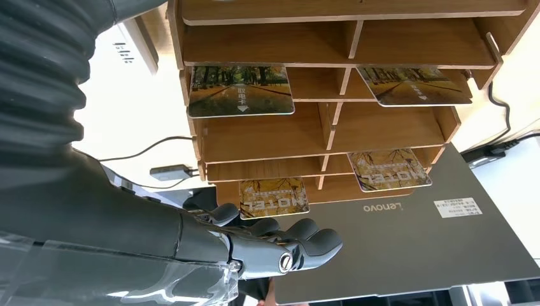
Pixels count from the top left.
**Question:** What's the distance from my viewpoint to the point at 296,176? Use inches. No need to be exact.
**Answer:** That's 9in.

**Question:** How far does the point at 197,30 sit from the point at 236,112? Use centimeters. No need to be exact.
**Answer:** 7cm

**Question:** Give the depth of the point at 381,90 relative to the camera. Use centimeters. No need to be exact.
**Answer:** Approximately 15cm.

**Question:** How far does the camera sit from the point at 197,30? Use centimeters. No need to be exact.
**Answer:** 16cm, roughly.

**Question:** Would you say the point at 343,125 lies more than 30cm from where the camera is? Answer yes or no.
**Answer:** no

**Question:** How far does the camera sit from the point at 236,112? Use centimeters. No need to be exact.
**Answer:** About 13cm from the camera.

